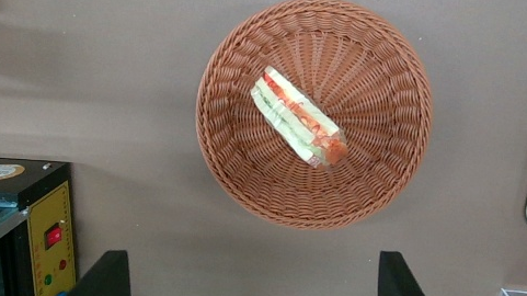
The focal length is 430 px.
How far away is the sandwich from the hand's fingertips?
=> My estimate: 12.8 inches.
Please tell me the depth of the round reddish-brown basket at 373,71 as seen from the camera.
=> Close to 21.9 inches.
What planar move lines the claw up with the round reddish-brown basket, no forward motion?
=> Move 4.9 inches right and 2.0 inches up to align with the round reddish-brown basket.
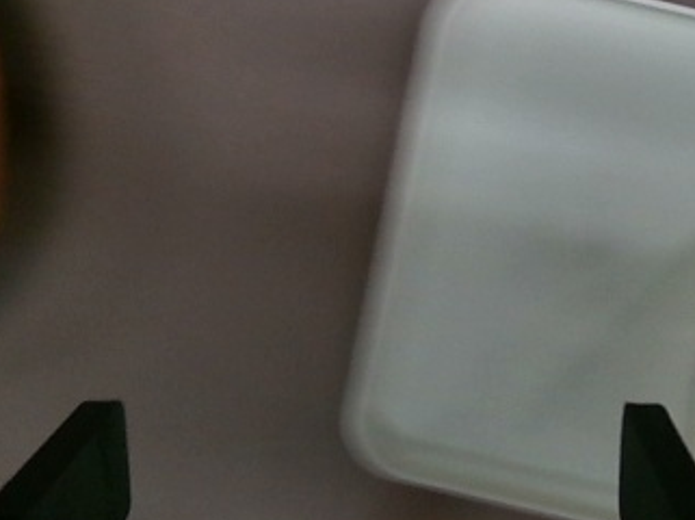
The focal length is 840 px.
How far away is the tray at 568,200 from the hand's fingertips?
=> My estimate: 9.5 inches.
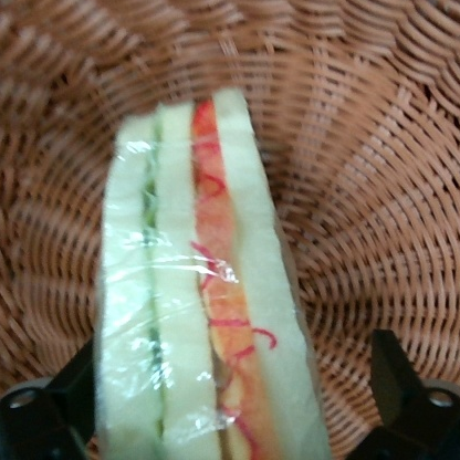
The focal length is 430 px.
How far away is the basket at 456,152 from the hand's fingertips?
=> My estimate: 4.3 inches.
